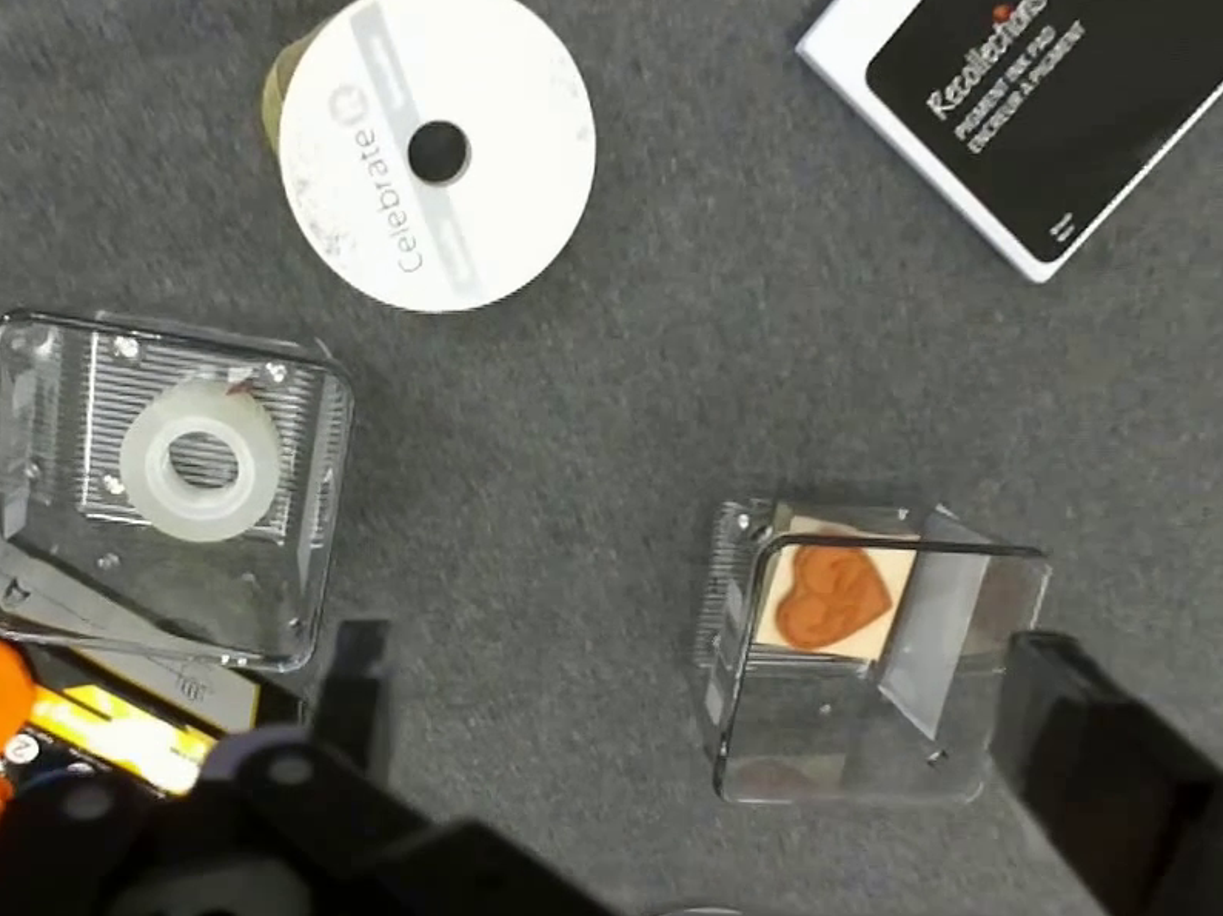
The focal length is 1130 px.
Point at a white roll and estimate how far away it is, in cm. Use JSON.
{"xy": [201, 514], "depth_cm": 39.8}
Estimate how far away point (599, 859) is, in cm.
49.3
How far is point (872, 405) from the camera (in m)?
0.429
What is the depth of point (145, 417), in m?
0.380
